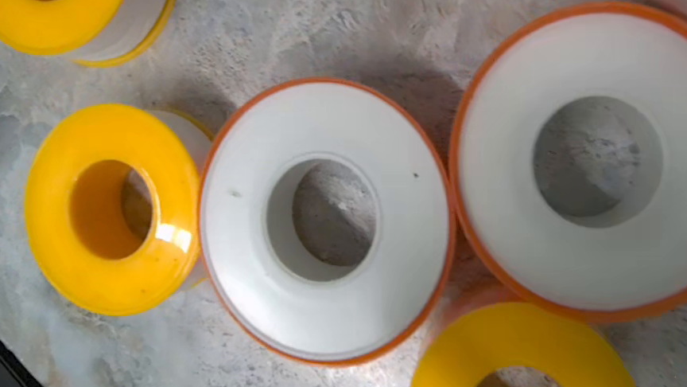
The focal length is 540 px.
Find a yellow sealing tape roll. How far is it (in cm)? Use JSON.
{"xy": [114, 274], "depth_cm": 15.4}
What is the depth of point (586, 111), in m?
0.151
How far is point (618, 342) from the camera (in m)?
0.151
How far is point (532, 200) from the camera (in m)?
0.132
